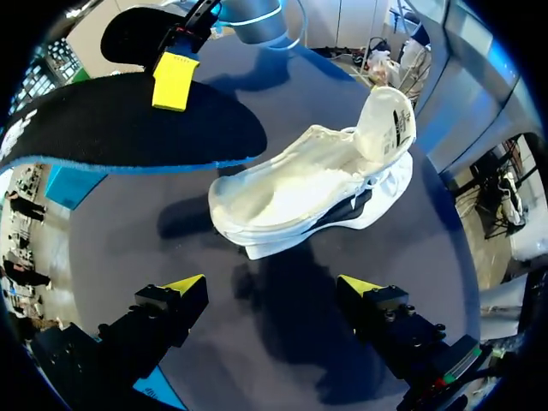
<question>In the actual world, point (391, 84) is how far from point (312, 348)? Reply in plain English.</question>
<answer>The real-world distance between point (391, 84) and point (312, 348) is approximately 241.5 cm.</answer>
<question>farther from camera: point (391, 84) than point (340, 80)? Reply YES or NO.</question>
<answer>YES.</answer>
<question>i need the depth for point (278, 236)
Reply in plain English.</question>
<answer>Point (278, 236) has a depth from the camera of 17.0 cm.</answer>
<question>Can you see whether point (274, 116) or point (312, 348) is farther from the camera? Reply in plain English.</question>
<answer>Between point (274, 116) and point (312, 348), the one lying at greater depth is point (274, 116).</answer>
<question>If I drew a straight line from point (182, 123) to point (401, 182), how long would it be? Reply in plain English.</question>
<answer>The vector from point (182, 123) to point (401, 182) has a length of 21.8 cm.</answer>
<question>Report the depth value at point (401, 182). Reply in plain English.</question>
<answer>Measured from the camera, point (401, 182) is 17.1 cm away.</answer>
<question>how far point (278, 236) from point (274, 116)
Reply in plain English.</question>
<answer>A string stretched from point (278, 236) to point (274, 116) would measure 25.2 cm.</answer>
